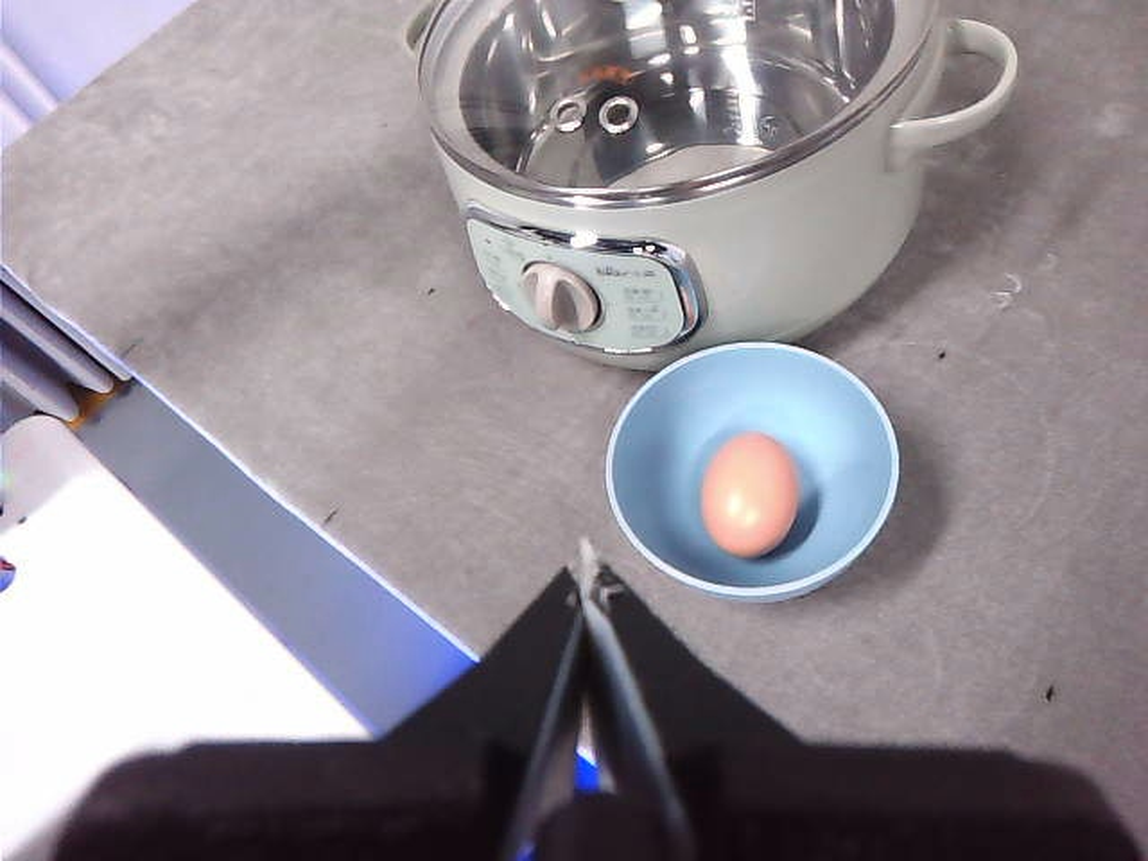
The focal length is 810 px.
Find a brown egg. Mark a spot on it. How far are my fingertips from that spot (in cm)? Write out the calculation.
Where the fingertips would meet: at (587, 584), depth ≈ 13.4 cm
Brown egg: at (750, 494), depth ≈ 35.1 cm
Forward = object depth - fingertip depth = 35.1 - 13.4 = 21.7 cm
Right of the fingertips ≈ 7.1 cm
Down from the fingertips ≈ 0.3 cm
Total distance = √(forward² + right² + down²) = √(21.7² + 7.1² + 0.3²) = 22.8 cm
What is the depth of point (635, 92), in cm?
46.7
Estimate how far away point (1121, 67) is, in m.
0.480
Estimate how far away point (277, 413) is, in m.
0.487
